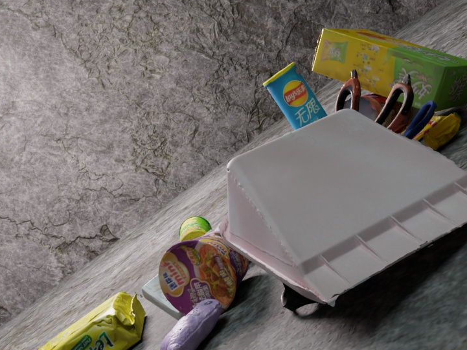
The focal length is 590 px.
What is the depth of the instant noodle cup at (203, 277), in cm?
82.2
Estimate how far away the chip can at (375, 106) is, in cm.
94.1
